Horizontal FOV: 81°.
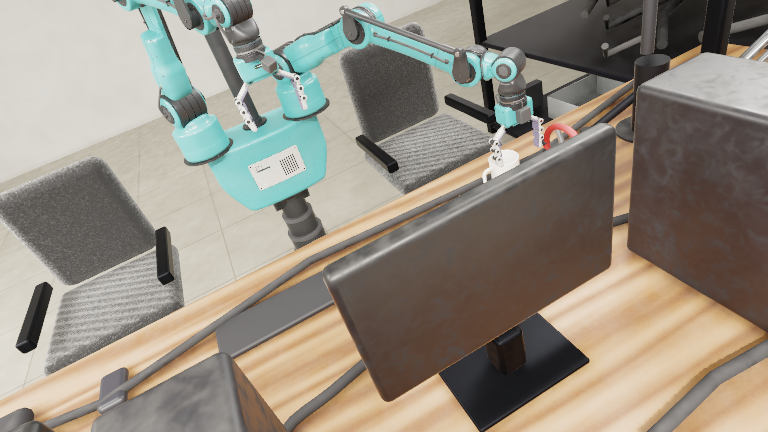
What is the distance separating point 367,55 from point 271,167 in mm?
807

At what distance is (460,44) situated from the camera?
4.871m

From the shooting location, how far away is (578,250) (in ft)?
2.677

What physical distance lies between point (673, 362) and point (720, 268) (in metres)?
0.200

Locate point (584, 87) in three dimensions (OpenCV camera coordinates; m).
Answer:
(1.340, -0.859, 3.022)

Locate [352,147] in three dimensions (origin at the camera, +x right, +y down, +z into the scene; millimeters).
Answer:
(-251, -546, 3604)

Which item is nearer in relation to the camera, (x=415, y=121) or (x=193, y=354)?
(x=193, y=354)

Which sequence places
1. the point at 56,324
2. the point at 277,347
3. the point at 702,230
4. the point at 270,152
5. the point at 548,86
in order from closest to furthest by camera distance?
the point at 702,230
the point at 277,347
the point at 270,152
the point at 56,324
the point at 548,86

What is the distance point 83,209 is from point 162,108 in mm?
770

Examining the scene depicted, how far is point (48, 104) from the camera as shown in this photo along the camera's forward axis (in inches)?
203.55

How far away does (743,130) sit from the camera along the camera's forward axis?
2.293 feet

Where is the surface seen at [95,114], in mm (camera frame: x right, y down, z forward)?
(-3450, -1214, 5408)

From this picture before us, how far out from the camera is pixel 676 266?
954mm

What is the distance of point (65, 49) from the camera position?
197.25 inches

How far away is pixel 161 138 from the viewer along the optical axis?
5.042 meters

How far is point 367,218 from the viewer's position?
146.5 centimetres

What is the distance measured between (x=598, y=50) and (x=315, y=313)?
6.474 feet

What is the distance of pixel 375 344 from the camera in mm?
701

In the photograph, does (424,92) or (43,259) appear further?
(424,92)

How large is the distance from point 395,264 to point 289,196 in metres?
1.050

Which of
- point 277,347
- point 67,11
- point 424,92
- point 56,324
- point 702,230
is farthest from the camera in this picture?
point 67,11

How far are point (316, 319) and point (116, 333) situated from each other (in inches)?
37.65
